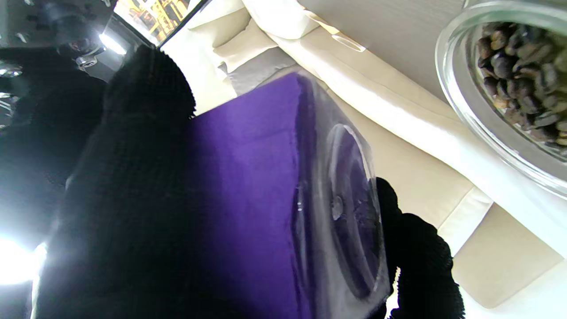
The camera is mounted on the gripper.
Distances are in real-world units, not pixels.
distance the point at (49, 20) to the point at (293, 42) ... 74.7 cm.
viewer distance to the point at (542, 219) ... 29.0 cm.
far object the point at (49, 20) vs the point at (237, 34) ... The point at (237, 34).
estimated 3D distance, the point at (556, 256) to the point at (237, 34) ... 106.4 cm.
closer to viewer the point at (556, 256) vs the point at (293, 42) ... The point at (556, 256).
